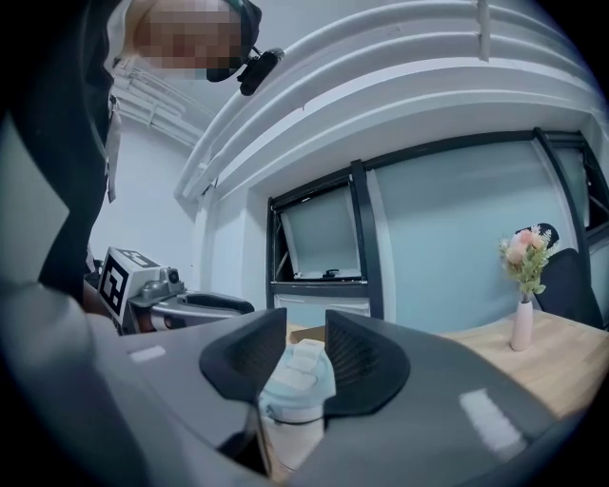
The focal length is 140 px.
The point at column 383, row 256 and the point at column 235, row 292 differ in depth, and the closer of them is the point at column 383, row 256.
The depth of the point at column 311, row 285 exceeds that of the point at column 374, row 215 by 14 cm.
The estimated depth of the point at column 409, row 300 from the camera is 74 cm.
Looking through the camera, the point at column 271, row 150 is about 108 cm away.
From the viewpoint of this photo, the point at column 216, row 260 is 146 cm away.
